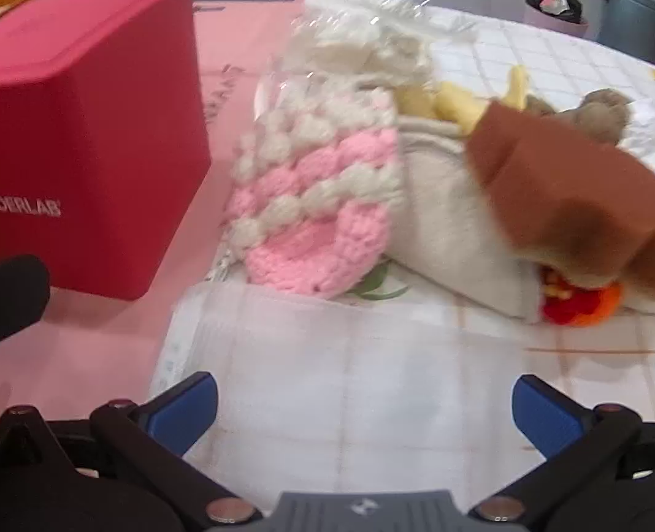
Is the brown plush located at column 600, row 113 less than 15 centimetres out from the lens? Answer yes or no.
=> no
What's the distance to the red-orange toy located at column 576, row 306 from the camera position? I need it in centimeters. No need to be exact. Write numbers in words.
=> eighteen centimetres
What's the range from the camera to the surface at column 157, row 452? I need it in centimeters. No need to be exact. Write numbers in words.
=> seven centimetres
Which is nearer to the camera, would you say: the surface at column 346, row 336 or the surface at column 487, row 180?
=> the surface at column 487, row 180
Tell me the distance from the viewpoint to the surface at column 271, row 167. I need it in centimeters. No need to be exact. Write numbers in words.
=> twenty-one centimetres
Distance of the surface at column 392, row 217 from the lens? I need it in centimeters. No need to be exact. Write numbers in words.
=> nineteen centimetres
